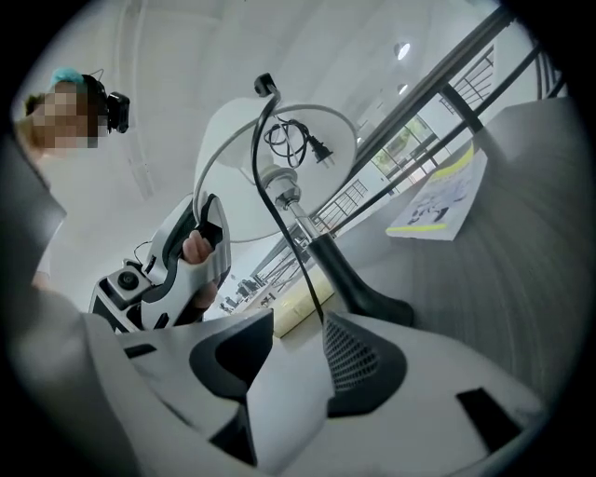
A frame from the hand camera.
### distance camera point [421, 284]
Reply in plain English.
The estimated depth of point [421, 284] from the camera is 151mm.

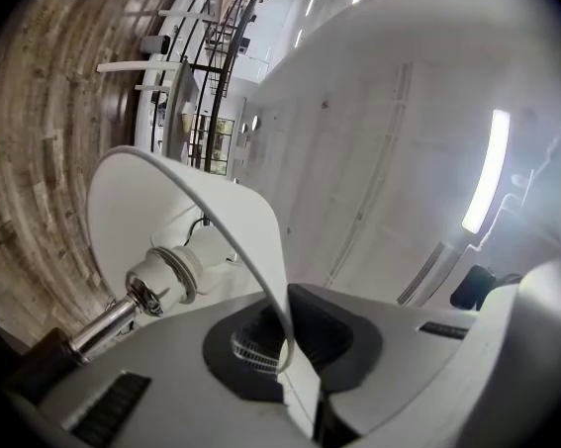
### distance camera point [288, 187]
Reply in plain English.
The estimated depth of point [288, 187] from the camera is 3975mm.

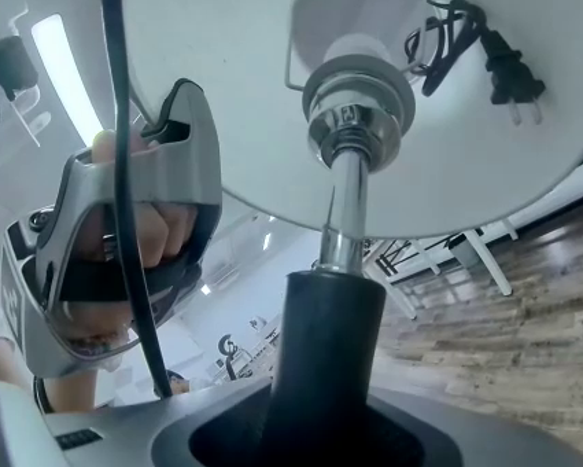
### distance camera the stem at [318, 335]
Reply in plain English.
The estimated depth of the stem at [318, 335] from the camera is 62mm.

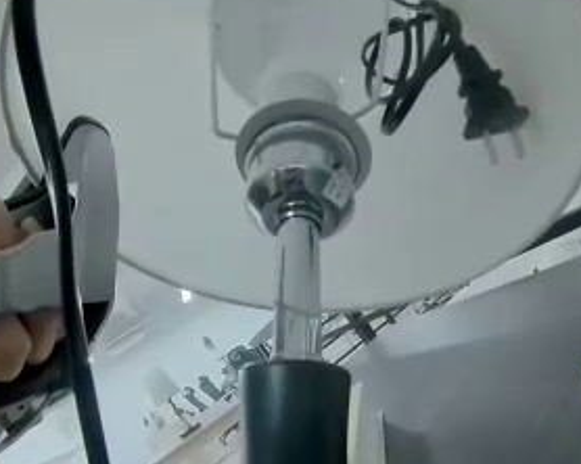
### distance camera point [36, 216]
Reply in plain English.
The estimated depth of point [36, 216] from the camera is 104mm.

